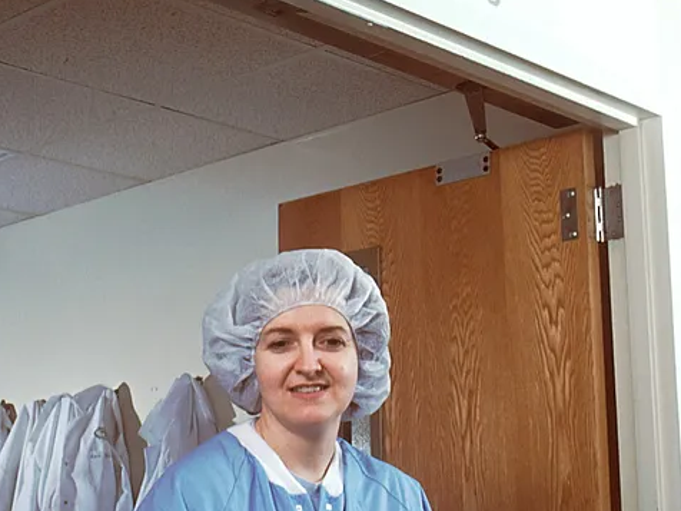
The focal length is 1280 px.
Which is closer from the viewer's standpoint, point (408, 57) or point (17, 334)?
point (408, 57)

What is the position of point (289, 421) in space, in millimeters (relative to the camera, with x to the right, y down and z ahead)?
(-93, 306, 2357)

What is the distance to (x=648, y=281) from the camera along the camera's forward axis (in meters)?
2.56

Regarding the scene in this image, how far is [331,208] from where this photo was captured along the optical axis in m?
3.22

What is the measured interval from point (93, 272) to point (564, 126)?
2058 mm

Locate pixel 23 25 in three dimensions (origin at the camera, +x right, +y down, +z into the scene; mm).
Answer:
(-710, -515, 2927)

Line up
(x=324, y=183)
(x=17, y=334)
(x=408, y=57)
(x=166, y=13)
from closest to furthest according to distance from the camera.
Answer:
(x=408, y=57) → (x=166, y=13) → (x=324, y=183) → (x=17, y=334)

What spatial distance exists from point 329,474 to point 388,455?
638mm

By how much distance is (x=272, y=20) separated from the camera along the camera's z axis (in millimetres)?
2246

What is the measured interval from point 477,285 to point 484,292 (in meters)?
0.03

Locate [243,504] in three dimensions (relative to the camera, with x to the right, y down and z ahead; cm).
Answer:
(-16, 42, 216)

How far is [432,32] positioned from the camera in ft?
7.17

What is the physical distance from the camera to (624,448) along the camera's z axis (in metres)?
2.57

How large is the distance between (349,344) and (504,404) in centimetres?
41

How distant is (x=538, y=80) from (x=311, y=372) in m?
0.69

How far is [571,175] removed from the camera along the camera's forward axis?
2.68 m

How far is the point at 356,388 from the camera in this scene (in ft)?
8.52

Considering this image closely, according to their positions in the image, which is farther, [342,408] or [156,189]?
[156,189]

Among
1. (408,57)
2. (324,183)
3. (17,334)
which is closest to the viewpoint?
(408,57)

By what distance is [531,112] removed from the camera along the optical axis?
2676 millimetres

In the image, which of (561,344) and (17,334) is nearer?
(561,344)

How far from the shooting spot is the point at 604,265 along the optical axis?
2642 millimetres

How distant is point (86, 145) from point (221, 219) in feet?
1.49
